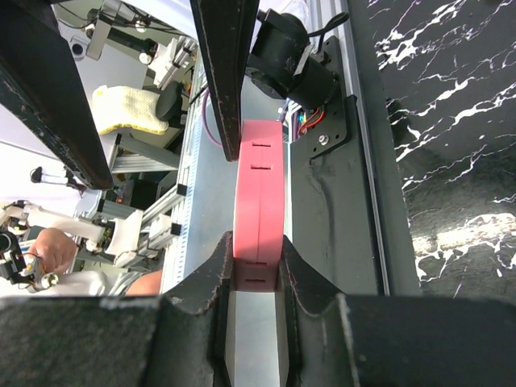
The range from the camera to the pink strip near <260, 177> is four inches.
The overall length of the pink strip near <260, 177> works out to three inches.
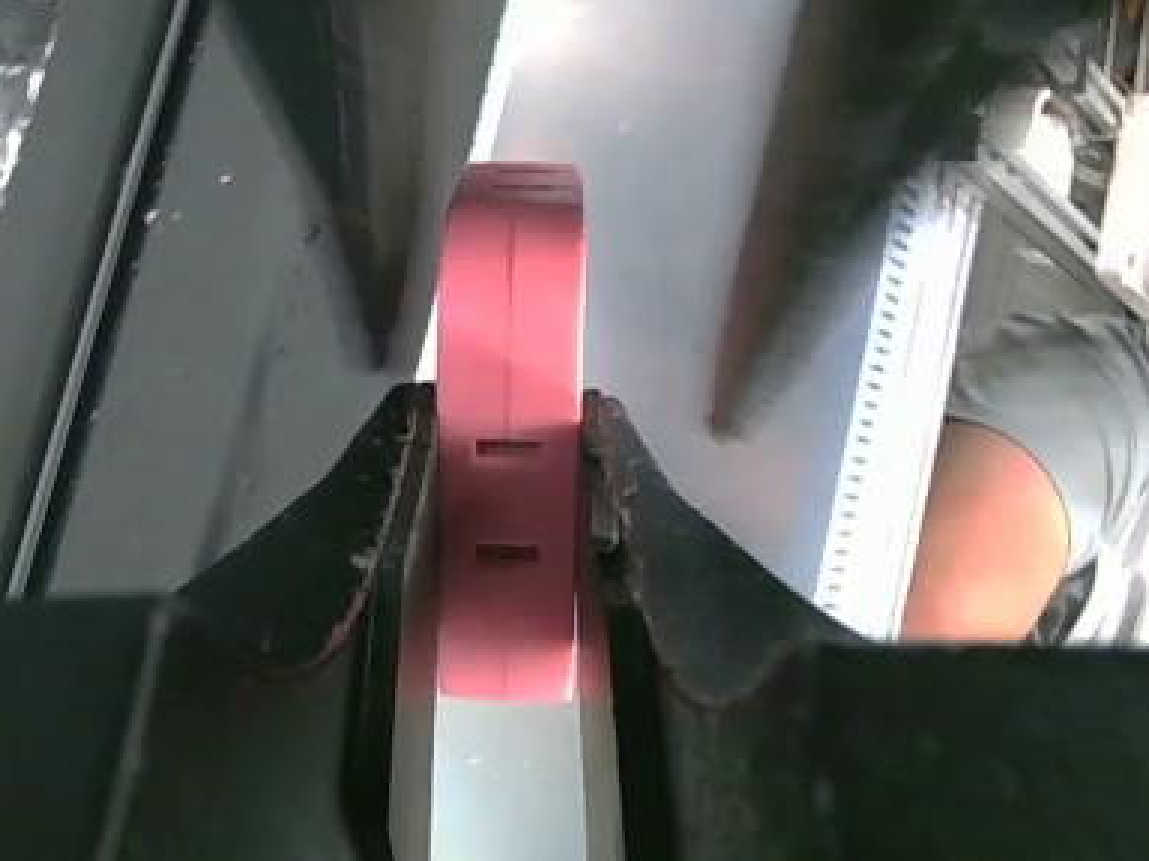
The range from the camera to the pink power strip near <513, 234> is five inches.
